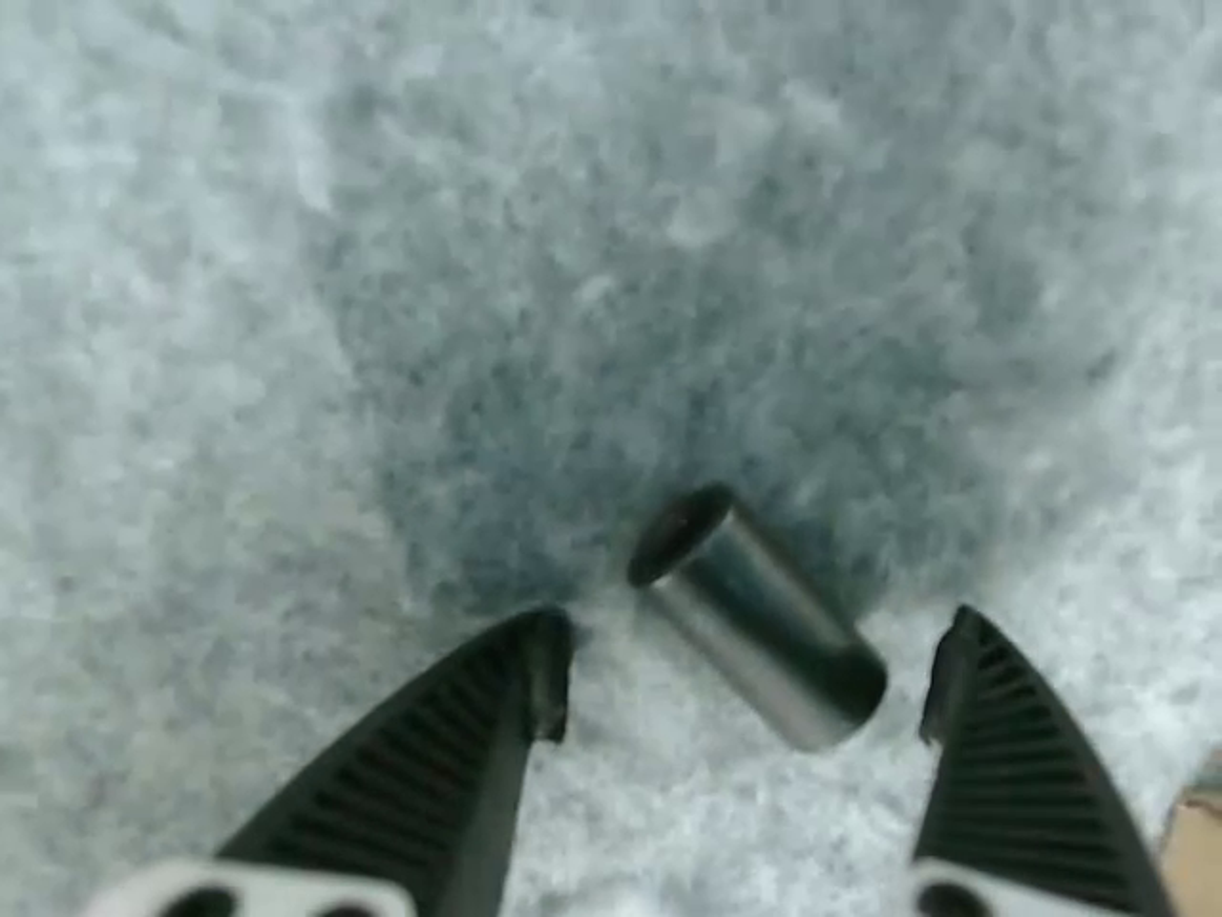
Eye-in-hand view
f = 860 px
Input: I want to know how far the dark metal sleeve is from the camera.
A: 0.204 m
B: 0.110 m
Output: B: 0.110 m
Input: Determine whether the dark metal sleeve is narrower than 0.036 m.
A: Yes
B: No
Output: A: Yes
Input: how long the dark metal sleeve in real life
A: 0.039 m
B: 0.067 m
C: 0.022 m
D: 0.115 m
Output: A: 0.039 m
